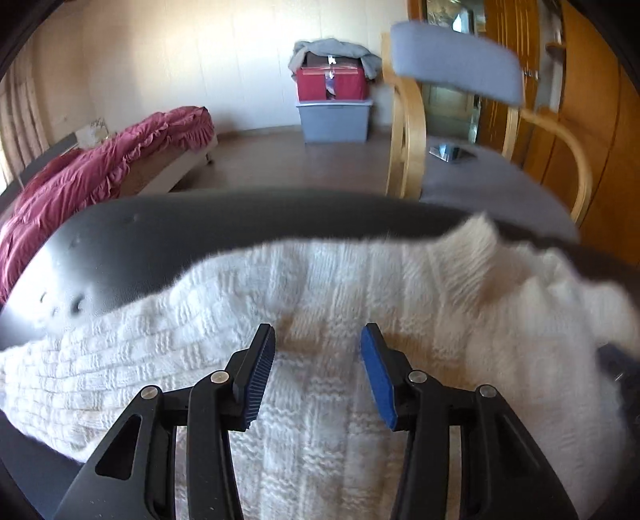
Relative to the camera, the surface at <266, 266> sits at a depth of 14.1 cm.
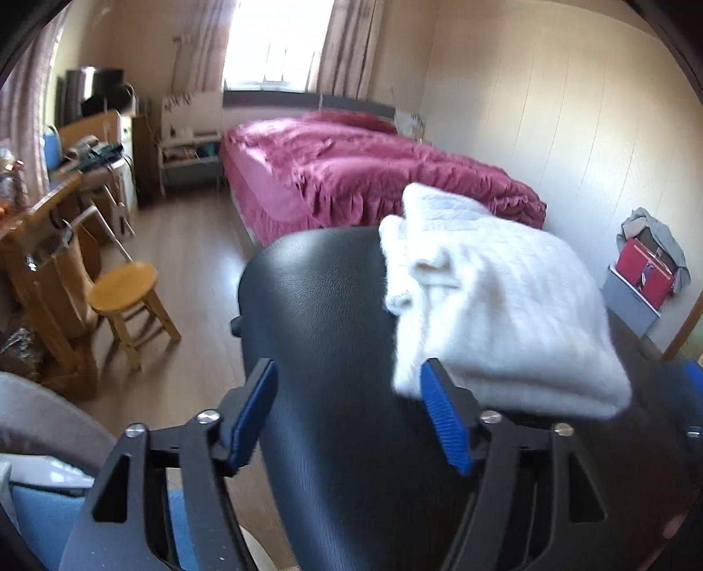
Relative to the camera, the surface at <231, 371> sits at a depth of 73.3 cm.
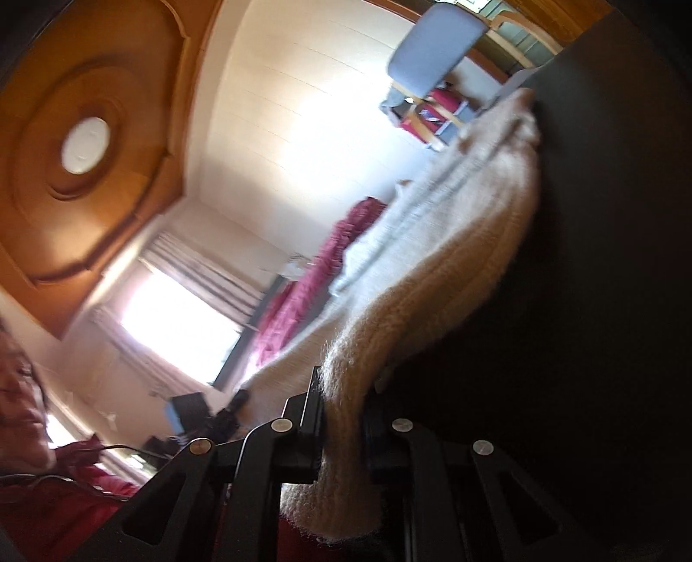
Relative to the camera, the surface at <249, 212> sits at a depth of 378.6 cm.
